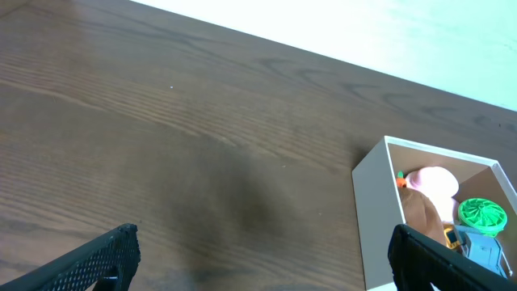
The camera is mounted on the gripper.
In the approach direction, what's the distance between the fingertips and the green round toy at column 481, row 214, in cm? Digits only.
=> 20.5
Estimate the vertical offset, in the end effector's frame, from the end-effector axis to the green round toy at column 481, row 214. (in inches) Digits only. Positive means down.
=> 6.5
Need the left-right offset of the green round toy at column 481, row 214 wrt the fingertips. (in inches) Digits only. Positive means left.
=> -11.8
